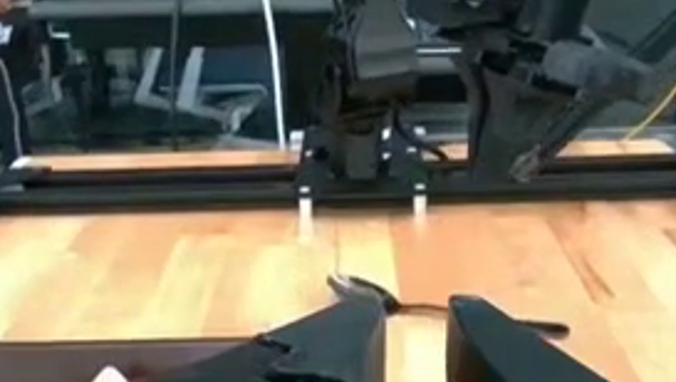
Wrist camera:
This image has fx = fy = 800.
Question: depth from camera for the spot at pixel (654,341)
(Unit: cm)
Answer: It's 54.3 cm away.

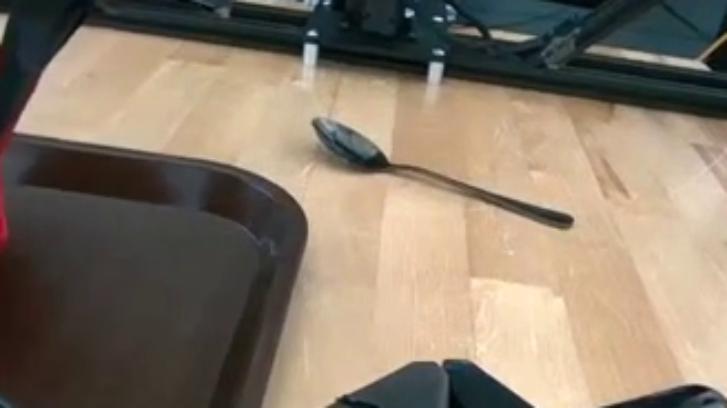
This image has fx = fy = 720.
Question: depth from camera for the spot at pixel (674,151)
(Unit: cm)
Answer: It's 55.6 cm away.

